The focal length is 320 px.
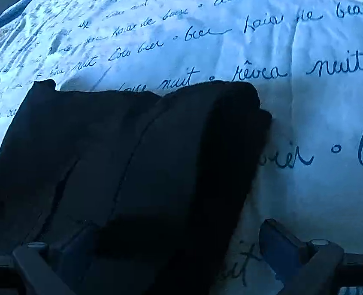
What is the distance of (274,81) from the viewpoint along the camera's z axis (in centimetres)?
22.2

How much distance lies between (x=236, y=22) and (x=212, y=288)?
245 mm

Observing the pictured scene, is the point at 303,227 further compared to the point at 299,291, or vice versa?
the point at 303,227

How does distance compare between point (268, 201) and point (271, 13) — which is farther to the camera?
point (271, 13)

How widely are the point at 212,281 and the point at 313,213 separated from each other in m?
0.062

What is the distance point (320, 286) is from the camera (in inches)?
2.69

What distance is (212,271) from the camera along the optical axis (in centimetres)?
13.7

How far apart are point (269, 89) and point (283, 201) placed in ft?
0.296

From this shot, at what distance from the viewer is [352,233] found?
13.7 centimetres

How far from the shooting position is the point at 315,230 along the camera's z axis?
0.480 ft

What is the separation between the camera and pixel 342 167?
16.1 cm

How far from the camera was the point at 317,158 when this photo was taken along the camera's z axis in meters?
0.171

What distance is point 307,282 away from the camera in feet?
0.231

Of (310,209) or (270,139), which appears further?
(270,139)

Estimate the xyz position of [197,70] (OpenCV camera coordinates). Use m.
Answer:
(0.013, -0.066, 0.270)

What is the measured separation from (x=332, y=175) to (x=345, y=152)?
0.054ft

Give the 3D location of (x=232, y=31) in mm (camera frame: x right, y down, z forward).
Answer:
(47, -109, 285)
